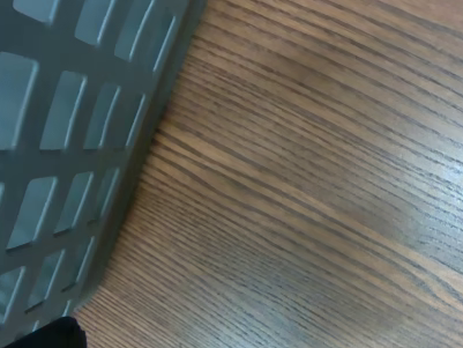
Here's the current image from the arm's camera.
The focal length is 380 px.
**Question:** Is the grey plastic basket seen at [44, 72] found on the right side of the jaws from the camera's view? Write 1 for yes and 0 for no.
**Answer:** 0

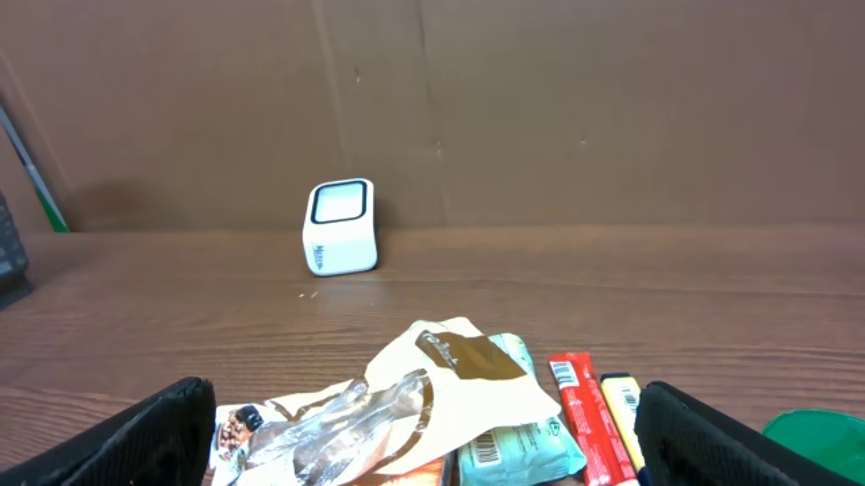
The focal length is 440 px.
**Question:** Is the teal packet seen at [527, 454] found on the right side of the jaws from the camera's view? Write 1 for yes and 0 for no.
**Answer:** 1

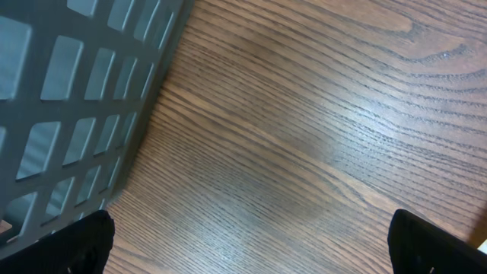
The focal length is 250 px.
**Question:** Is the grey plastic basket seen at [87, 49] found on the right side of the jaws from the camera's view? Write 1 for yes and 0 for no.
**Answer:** 0

